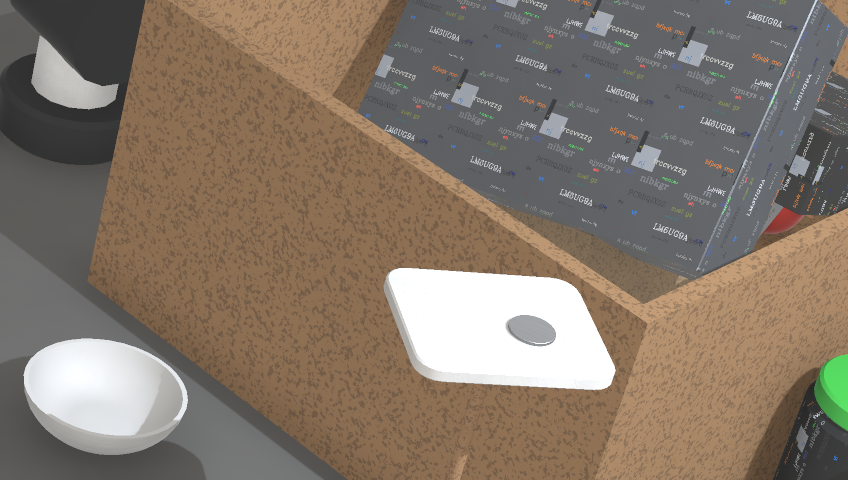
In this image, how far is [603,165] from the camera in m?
1.726

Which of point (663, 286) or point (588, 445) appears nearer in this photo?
point (588, 445)

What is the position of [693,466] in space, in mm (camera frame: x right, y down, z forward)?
(161, 136, 1639)

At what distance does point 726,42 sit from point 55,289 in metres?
0.459

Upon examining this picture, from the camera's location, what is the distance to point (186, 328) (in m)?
1.733

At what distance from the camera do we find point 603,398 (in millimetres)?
1518

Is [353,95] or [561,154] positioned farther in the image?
[353,95]

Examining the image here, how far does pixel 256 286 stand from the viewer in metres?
1.680

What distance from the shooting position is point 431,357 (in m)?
1.367

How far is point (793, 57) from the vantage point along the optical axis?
1.684 meters

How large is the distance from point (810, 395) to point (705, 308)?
0.173 meters

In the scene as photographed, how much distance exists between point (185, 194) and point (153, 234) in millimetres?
45

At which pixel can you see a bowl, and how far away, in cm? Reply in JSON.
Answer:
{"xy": [104, 395], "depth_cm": 167.7}

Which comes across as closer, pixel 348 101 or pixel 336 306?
pixel 336 306

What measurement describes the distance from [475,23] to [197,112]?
8.93 inches

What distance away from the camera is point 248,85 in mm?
1637

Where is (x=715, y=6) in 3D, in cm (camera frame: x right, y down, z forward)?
(18.3, -14.7, 171.9)

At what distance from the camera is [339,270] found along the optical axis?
5.342ft
